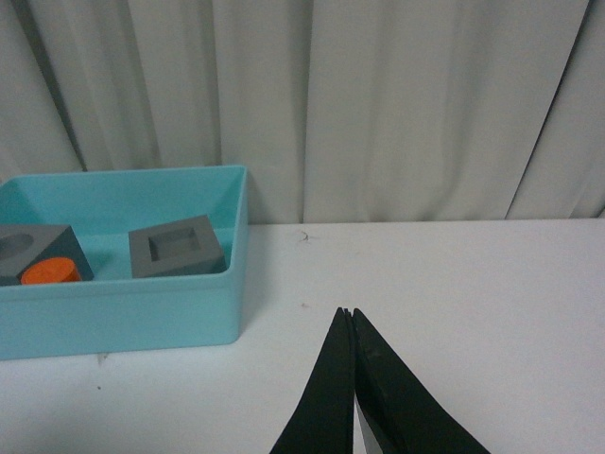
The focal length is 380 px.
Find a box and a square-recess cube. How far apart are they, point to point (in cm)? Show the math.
Box: pixel (114, 312), depth: about 35.0 cm
Square-recess cube: pixel (180, 248), depth: about 41.5 cm
Difference in the image plane: about 7.0 cm
Depth difference = 41.5 - 35.0 = 6.5 cm
Total distance = sqrt(difference in the image plane^2 + depth difference^2) = sqrt(7.0^2 + 6.5^2) = 9.6 cm
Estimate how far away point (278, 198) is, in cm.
56.1
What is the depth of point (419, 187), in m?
0.558
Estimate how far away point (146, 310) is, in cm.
35.2
